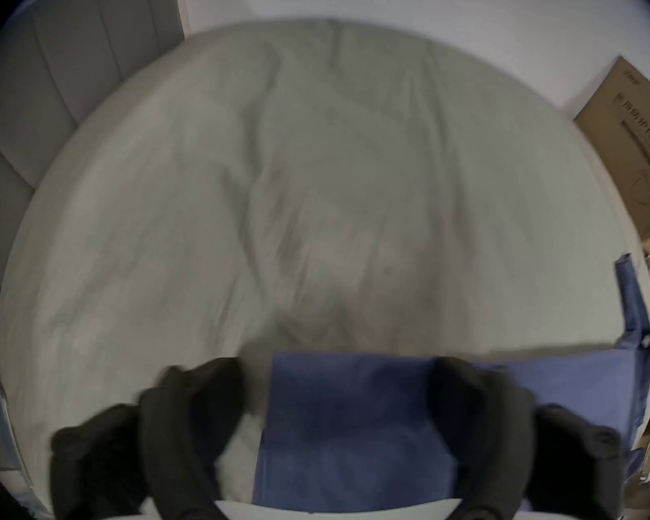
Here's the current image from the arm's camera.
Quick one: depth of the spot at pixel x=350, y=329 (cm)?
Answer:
10.3
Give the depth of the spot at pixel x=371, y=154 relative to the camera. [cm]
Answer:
15.0
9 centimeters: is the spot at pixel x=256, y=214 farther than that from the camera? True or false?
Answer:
true
